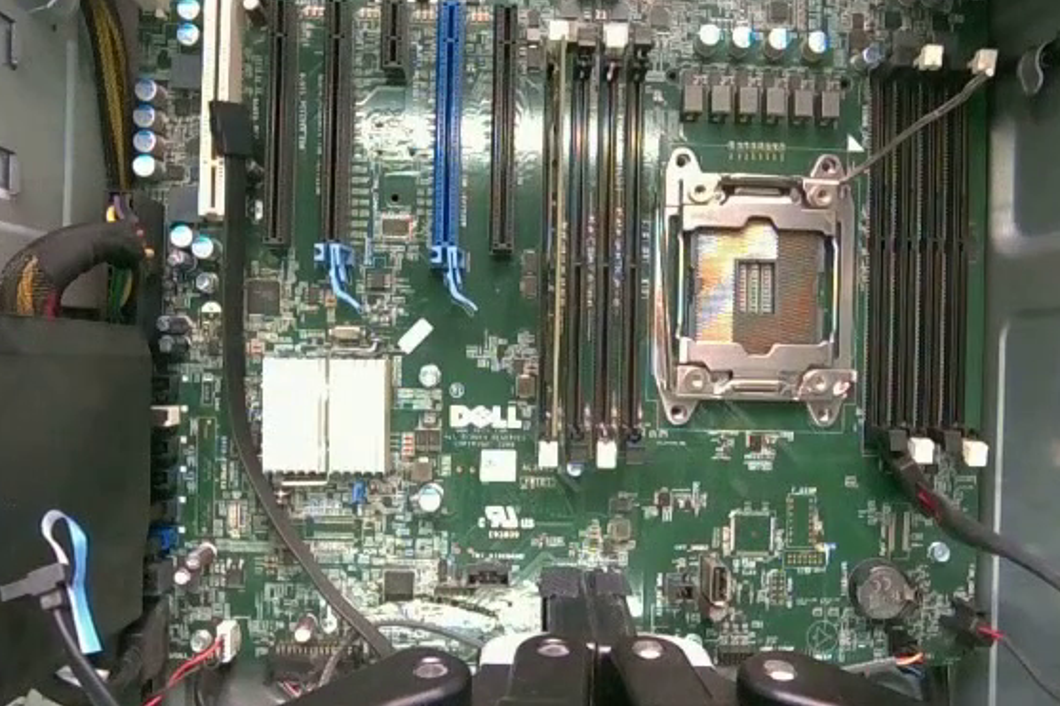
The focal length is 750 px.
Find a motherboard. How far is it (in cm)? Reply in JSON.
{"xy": [587, 314], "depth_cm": 28.0}
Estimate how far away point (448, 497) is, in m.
0.280
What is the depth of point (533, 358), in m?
0.281
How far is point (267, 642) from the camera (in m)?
0.276
